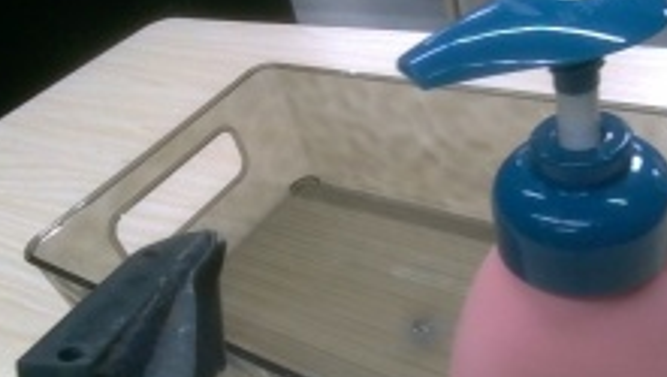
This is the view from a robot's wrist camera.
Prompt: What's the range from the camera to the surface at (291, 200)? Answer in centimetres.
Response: About 38.2 centimetres from the camera.

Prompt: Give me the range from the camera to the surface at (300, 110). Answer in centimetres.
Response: Looks like 36.1 centimetres.

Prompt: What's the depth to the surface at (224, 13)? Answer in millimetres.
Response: It's 1469 millimetres away.

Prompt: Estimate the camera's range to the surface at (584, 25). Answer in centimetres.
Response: That's 10.7 centimetres.

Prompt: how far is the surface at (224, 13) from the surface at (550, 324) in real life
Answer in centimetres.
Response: About 142.2 centimetres apart.

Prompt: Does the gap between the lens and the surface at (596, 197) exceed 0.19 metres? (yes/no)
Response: No

